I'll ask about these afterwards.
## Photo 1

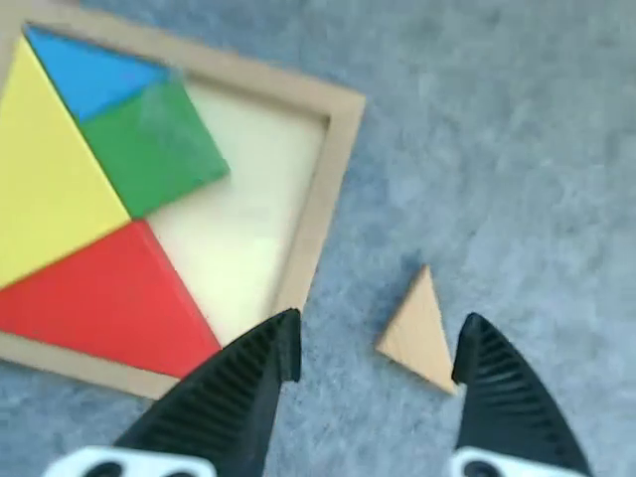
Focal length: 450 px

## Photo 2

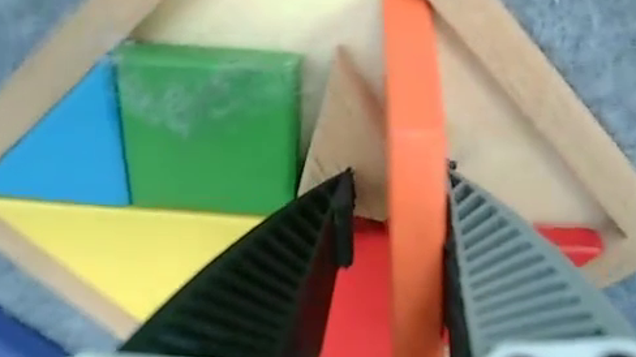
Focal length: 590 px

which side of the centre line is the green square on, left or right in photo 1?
Left

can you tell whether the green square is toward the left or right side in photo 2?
Left

